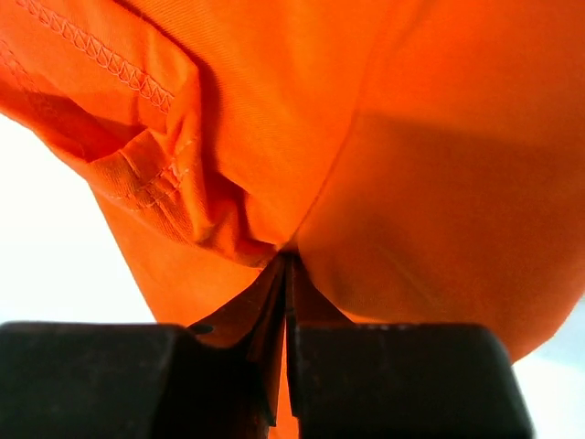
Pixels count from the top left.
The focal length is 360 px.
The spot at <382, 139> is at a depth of 106 mm.
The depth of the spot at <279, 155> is 119 mm.
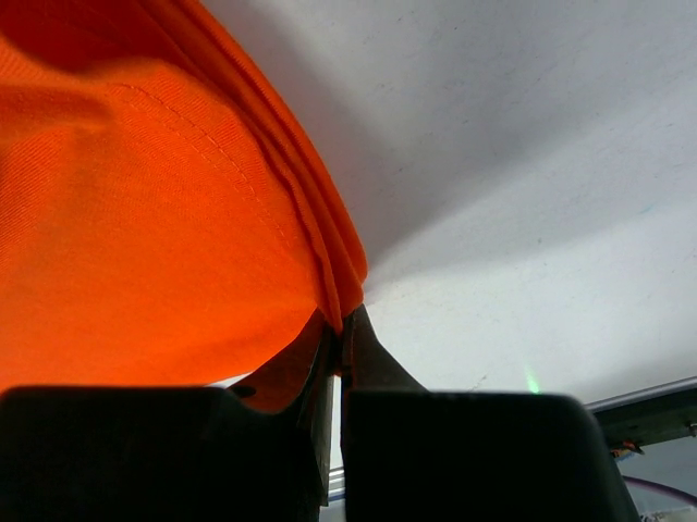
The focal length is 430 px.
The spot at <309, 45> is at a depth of 96 mm.
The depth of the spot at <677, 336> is 214 mm.
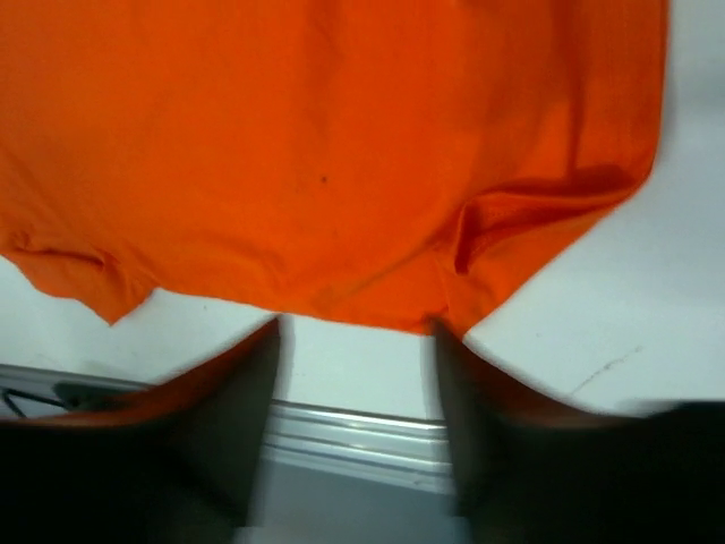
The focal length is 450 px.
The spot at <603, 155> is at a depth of 206 mm.
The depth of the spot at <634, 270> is 232 mm.
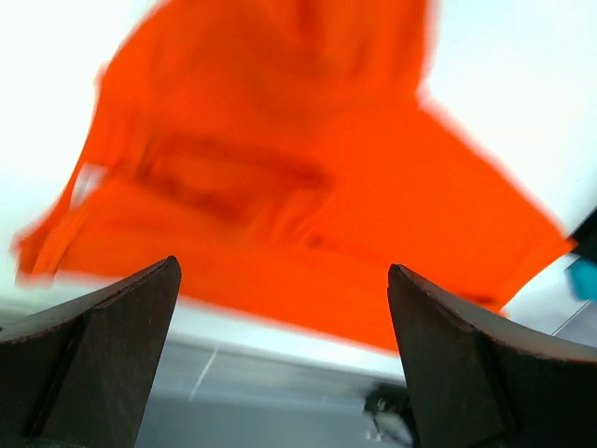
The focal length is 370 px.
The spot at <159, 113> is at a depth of 284 mm.
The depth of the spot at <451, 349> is 89 mm.
